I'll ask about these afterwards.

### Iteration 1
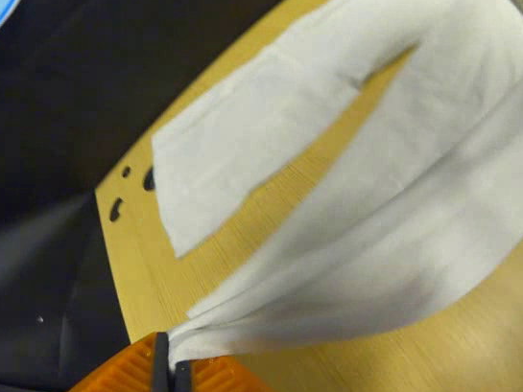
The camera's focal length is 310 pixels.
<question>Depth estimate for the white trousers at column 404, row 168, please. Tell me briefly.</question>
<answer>I'd say 258 millimetres.</answer>
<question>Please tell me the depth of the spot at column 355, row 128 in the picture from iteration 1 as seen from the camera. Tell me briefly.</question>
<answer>306 millimetres.</answer>

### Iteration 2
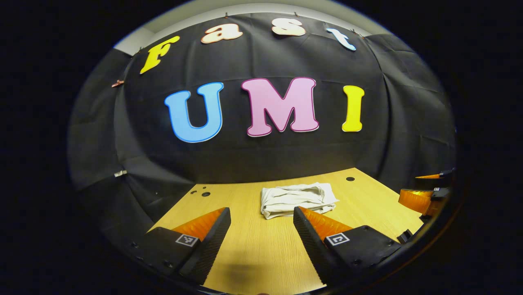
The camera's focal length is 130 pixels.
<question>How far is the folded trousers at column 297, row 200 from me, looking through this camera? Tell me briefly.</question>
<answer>It's about 499 millimetres away.</answer>
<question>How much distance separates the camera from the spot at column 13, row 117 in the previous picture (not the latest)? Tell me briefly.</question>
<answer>About 312 millimetres from the camera.</answer>
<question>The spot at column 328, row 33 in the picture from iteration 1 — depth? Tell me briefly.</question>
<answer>393 millimetres, roughly.</answer>
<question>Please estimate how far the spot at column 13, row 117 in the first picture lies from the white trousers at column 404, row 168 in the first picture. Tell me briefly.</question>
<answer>approx 481 millimetres</answer>
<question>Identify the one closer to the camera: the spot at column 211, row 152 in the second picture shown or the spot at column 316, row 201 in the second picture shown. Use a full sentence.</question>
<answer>The spot at column 316, row 201 in the second picture shown is closer to the camera.</answer>
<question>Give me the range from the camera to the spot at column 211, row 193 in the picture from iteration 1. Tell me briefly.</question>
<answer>Looks like 371 millimetres.</answer>
